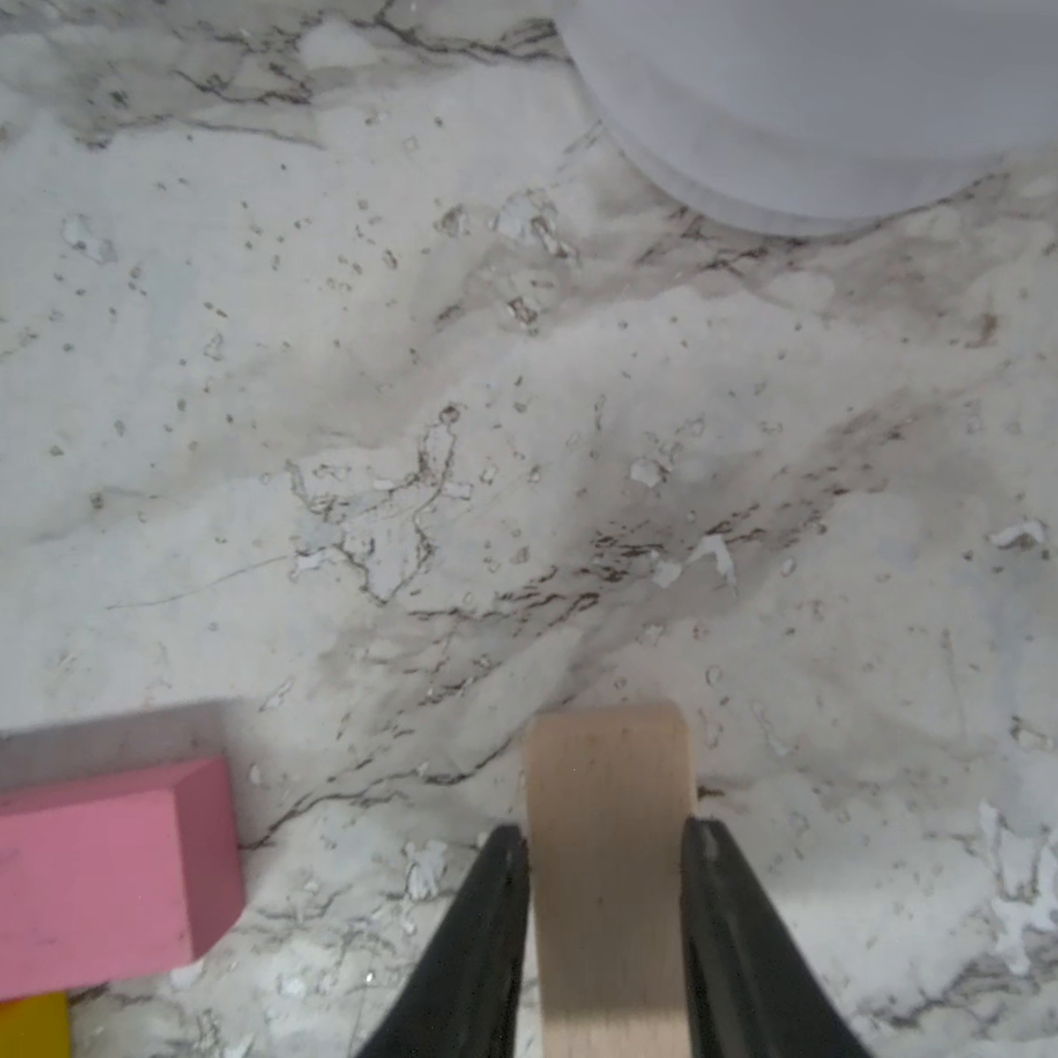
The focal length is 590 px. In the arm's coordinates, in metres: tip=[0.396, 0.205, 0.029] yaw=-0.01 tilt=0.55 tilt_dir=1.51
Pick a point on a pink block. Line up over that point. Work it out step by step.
Pink block: at (15, 879)
Going straight down, the gripper lands at: (595, 864)
Error right in the image ≈ -0.096 m
Error up in the image ≈ -0.005 m
Image right, in the arm's axes = (cos(yaw), sin(yaw)) = (cos(-0.01), sin(-0.01)) = (1.000, -0.010)
Image up, in the arm's axes = (-sin(yaw), cos(yaw)) = (0.010, 1.000)
Move = error right × image right + error up × image up = -0.096 × (1.000, -0.010) + (-0.005) × (0.010, 1.000) = (-0.096, -0.004) m
Target = tip + move = (0.396, 0.205) + (-0.096, -0.004) = (0.300, 0.201) m
Distance to move = √((-0.096)² + (-0.004)²) = 0.096 m
Lined up already (within 0.02 m)? 0.096 ≥ 0.02, so no
